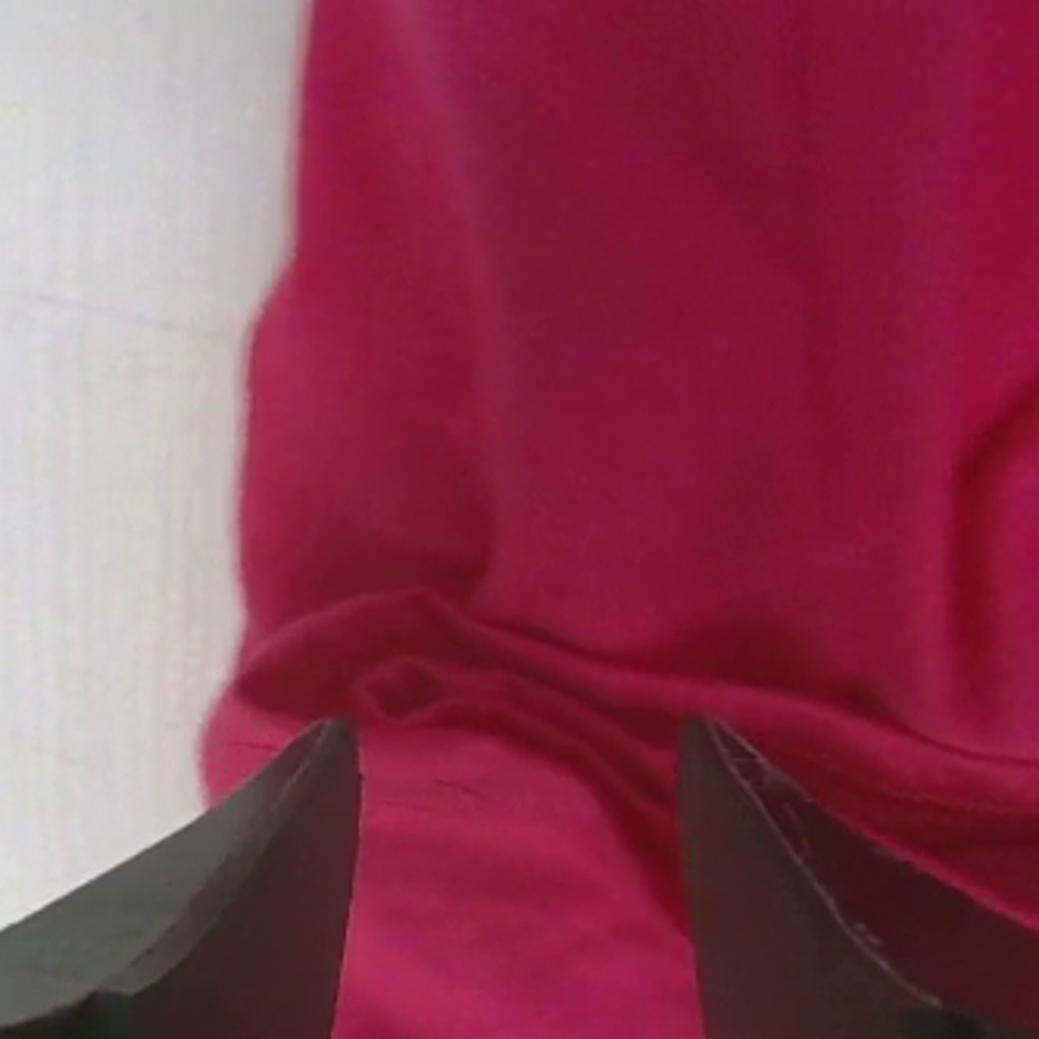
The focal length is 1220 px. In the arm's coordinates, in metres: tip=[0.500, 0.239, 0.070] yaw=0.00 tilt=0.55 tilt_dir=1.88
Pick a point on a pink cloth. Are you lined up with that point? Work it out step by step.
Pink cloth: at (900, 307)
Where the gripper would land: (549, 664)
Offset right in the picture: about 0.043 m
Offset up in the picture: about 0.051 m
Picture right, in the arm's axes = (cos(yaw), sin(yaw)) = (cos(0.00), sin(0.00)) = (1.000, 0.000)
Picture up, in the arm's axes = (-sin(yaw), cos(yaw)) = (0.000, 1.000)
Move = offset right * picture right + offset up * picture up = 0.043 * (1.000, 0.000) + 0.051 * (0.000, 1.000) = (0.043, 0.051) m
Goal = tip + move = (0.500, 0.239) + (0.043, 0.051) = (0.543, 0.290) m
Length of the move = sqrt(0.043^2 + 0.051^2) = 0.067 m
Lined up (within 0.02 m)? 0.067 >= 0.02, so no
